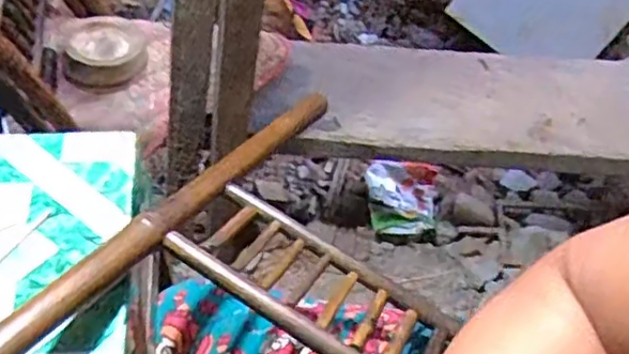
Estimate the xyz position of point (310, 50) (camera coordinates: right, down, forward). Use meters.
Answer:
(-0.006, -0.173, 0.927)

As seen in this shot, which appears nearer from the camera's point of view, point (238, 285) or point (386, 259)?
point (238, 285)

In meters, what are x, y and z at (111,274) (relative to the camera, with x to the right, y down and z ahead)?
(-0.122, 0.058, 0.393)

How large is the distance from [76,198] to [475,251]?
775mm

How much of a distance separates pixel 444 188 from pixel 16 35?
2.259 ft

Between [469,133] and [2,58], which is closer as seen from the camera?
[2,58]

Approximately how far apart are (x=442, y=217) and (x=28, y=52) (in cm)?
66.6

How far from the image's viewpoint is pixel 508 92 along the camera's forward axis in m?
0.925

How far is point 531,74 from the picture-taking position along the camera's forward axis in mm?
952

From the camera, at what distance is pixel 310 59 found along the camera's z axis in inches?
36.51

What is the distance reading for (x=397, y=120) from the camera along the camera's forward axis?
88.1 cm

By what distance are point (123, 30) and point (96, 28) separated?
0.037 metres

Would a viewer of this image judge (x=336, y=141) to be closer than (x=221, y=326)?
No

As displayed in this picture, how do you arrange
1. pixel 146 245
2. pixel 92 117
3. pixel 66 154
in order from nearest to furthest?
pixel 146 245, pixel 66 154, pixel 92 117

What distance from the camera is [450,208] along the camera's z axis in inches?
43.34

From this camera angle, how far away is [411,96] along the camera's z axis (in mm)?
905

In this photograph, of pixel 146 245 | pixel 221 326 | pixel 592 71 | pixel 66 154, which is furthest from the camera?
pixel 592 71

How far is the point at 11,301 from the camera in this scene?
401mm

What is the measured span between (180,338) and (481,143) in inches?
20.28

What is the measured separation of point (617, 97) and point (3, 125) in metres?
0.813

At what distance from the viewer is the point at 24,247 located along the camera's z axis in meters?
0.422

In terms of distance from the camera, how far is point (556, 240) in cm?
109.7

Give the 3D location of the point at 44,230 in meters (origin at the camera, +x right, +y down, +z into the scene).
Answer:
(-0.178, 0.035, 0.430)
